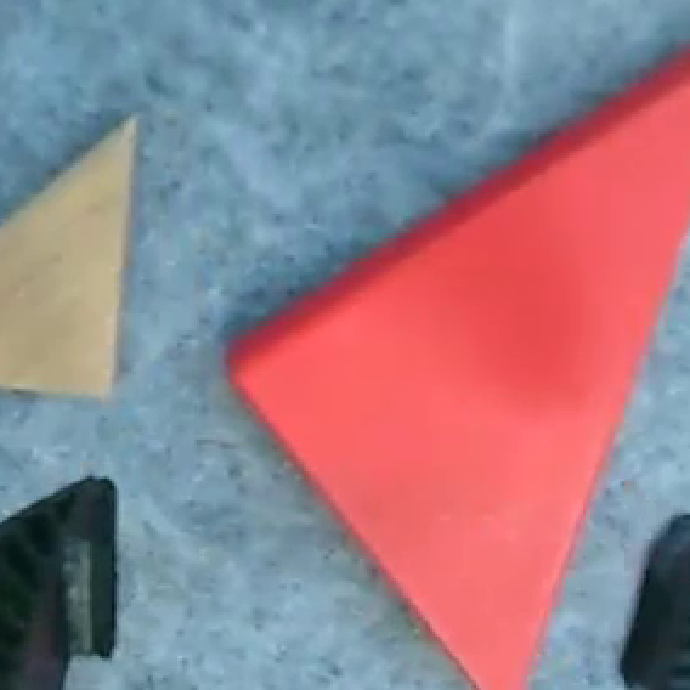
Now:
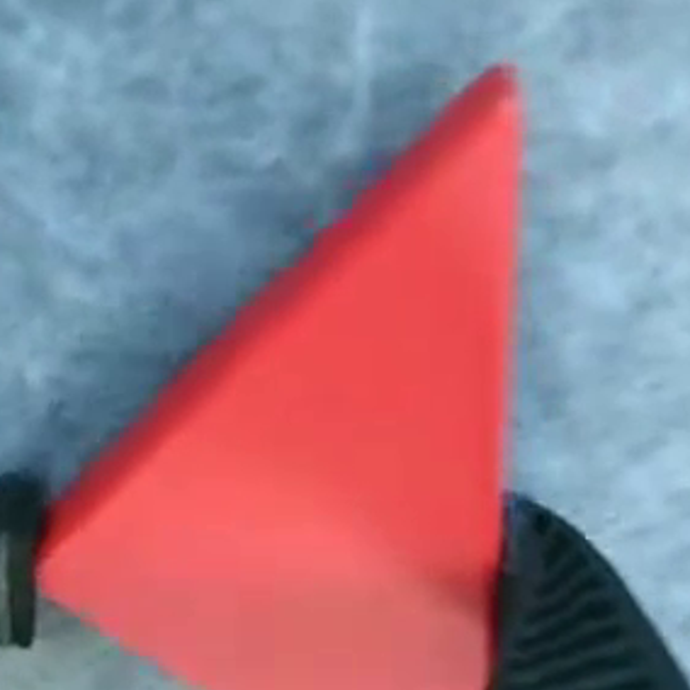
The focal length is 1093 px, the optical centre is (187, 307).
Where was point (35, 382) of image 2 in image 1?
[220, 315]
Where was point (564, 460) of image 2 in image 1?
[642, 387]
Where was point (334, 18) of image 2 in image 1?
[486, 23]
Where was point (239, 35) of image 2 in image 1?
[414, 34]
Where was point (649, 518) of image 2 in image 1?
out of view
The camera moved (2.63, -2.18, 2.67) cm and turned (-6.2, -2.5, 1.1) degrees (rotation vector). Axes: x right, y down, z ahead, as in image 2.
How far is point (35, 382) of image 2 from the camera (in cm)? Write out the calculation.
Match in image 1: (220, 315)
Lens distortion: small
Without the rotation = (220, 315) rotated by (6.2, 2.5, -1.1) degrees = (267, 195)
Disparity in x = 267 − 35 = 232 px
Pixels from centre = 267 − 187 = 80 px
Depth = (focal length × move right − pixels from centre × move ahead) ÷ disparity = (1093 × 2.63 − 80 × 2.67) ÷ 232 = (2874.59 − 213.6) ÷ 232 = 2660.99 ÷ 232 = 11.5 cm
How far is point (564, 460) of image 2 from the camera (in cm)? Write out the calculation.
Match in image 1: (642, 387)
Lens distortion: small
Without the rotation = (642, 387) rotated by (6.2, 2.5, -1.1) degrees = (699, 260)
Disparity in y = 260 − 460 = -200 px
Pixels from centre = 260 − 307 = -47 px
Depth = (focal length × move down − pixels from centre × move ahead) ÷ disparity = (1093 × (-2.18) − (-47) × 2.67) ÷ (-200) = (-2382.74 − (-125.49)) ÷ (-200) = -2257.25 ÷ (-200) = 11.3 cm
